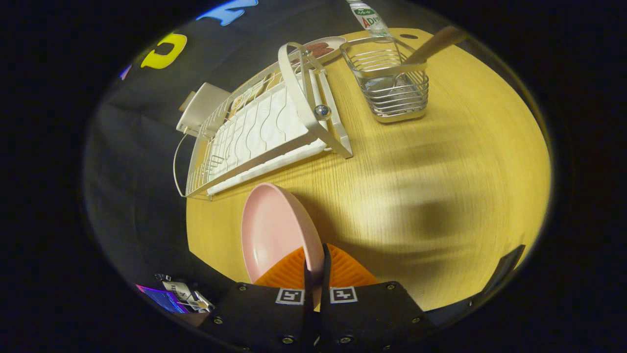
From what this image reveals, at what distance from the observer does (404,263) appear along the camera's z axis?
0.123m

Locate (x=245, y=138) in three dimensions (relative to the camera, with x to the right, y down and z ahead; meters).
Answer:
(-0.170, -0.118, 0.336)

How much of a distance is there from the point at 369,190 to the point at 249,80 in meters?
0.349

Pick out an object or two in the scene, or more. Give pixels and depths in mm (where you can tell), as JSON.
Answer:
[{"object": "round pink plate", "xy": [272, 228], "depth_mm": 212}, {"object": "wire basket", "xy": [392, 84]}, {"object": "wooden-handled spoon", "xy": [436, 44]}, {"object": "white wire dish rack", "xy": [254, 132]}]

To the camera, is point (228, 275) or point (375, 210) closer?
point (375, 210)

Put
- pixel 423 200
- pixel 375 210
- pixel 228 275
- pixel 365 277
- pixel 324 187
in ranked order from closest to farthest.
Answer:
1. pixel 365 277
2. pixel 423 200
3. pixel 375 210
4. pixel 324 187
5. pixel 228 275

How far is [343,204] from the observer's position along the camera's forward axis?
0.180m

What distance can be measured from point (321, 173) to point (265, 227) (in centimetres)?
12.2

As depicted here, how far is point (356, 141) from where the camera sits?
0.194m

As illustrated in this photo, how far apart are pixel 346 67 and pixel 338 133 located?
0.690 ft

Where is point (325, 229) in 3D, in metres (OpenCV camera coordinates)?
(0.009, 0.063, 0.182)

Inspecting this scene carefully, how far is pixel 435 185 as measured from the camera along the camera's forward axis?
13.1 cm

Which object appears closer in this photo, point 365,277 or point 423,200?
point 365,277

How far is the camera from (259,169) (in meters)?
0.243

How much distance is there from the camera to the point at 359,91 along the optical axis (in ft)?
0.697

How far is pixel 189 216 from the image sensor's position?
0.509m

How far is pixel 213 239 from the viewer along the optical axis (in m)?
0.333
